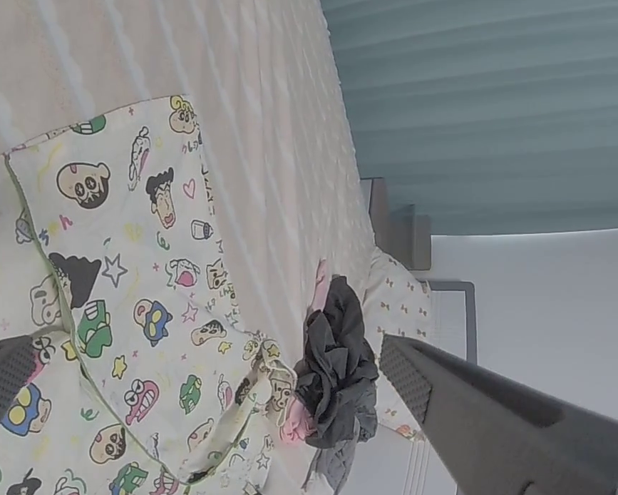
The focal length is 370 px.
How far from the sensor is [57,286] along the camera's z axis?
0.793 feet

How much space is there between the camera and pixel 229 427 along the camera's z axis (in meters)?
0.50

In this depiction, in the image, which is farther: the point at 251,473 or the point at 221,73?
the point at 251,473

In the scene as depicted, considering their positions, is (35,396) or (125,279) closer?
(35,396)

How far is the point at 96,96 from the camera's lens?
258mm

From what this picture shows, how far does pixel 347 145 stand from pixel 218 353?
0.90 m

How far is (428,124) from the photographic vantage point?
151.5cm

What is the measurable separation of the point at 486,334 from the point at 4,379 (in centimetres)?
178.1

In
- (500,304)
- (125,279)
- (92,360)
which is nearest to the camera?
(92,360)

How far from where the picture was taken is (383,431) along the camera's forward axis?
1376 mm

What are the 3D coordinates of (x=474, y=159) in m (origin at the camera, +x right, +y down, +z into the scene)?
(0.750, -0.358, 1.617)

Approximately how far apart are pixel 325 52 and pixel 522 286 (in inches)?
55.14

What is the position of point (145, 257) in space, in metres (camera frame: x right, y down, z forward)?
(-0.153, 0.014, 0.331)

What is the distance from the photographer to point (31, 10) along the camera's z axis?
0.600ft

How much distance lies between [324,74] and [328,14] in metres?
0.43

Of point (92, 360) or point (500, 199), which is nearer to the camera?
point (92, 360)

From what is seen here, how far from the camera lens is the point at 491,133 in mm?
1492

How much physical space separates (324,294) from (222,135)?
0.56 metres

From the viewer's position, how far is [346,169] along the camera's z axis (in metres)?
1.16

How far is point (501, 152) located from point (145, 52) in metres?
1.61

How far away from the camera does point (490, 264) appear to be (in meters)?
1.84

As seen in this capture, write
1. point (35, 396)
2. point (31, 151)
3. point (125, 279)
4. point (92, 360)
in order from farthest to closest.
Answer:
1. point (125, 279)
2. point (92, 360)
3. point (35, 396)
4. point (31, 151)

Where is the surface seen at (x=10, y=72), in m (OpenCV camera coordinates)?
(-0.203, -0.114, 0.179)
